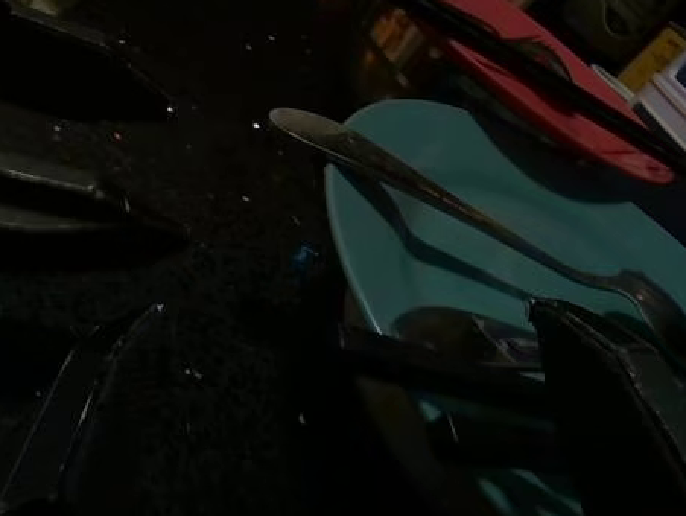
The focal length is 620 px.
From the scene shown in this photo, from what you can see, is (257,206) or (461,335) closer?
(461,335)

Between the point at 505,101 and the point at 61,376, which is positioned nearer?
the point at 61,376

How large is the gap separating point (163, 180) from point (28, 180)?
93 mm

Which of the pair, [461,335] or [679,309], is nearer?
[461,335]

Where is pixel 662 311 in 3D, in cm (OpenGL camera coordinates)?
(11.8, -1.9, -23.7)

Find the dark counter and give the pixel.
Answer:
(196,226)

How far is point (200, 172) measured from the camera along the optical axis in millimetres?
229

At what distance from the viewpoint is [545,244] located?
0.797ft

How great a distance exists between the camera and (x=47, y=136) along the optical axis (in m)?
0.190

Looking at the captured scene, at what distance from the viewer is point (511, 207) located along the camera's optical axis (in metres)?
0.244

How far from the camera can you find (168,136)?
0.234m

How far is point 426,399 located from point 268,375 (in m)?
0.068

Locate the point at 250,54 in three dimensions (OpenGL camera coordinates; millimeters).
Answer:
(-50, 111, -328)

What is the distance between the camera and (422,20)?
269 mm

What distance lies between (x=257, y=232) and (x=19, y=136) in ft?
0.279

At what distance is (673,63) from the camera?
478mm

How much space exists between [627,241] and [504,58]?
0.320 ft

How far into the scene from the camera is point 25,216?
0.121 metres
